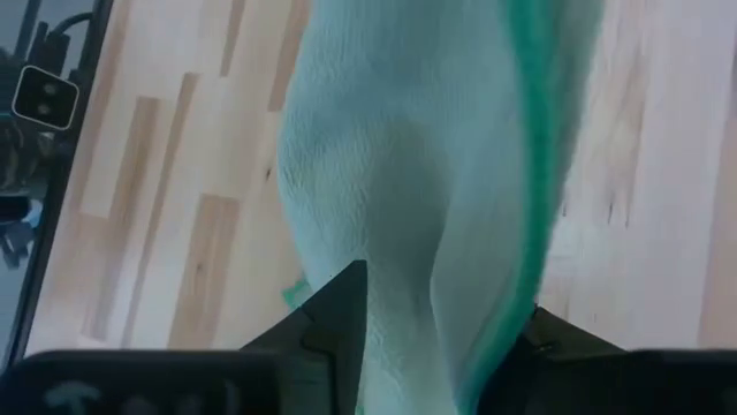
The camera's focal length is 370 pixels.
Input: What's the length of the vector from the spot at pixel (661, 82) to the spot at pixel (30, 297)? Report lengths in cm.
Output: 52.6
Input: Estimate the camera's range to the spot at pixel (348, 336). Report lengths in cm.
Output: 7.4
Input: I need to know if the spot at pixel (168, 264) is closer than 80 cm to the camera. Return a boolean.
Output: True
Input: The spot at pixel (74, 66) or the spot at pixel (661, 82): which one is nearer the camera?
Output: spot at pixel (661, 82)
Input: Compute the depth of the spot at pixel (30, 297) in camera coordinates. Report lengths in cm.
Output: 33.3
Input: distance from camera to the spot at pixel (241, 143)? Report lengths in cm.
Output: 30.2
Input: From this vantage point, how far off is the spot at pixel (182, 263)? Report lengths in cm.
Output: 30.2
